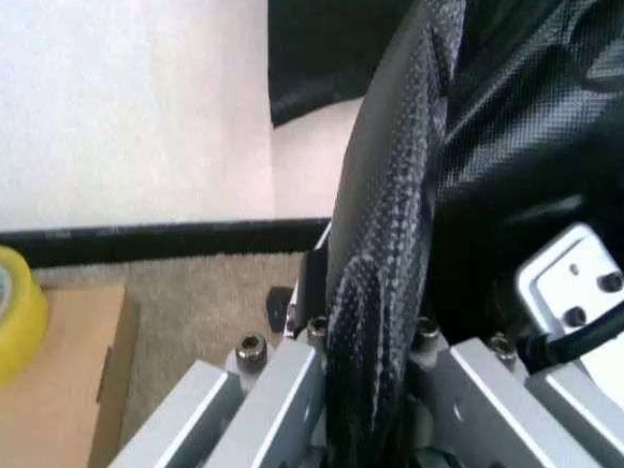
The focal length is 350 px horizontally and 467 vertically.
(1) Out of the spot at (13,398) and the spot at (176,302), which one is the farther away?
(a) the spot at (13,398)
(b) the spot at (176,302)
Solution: b
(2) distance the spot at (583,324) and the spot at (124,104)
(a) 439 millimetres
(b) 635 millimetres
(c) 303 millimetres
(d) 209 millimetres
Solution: a
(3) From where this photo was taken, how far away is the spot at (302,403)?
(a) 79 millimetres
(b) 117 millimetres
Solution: a
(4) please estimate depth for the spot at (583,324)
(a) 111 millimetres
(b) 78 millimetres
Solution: a
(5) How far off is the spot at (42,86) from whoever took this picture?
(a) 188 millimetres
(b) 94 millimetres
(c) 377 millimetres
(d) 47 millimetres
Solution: c
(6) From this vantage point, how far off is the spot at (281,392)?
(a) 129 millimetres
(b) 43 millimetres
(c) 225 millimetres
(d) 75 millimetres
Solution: d
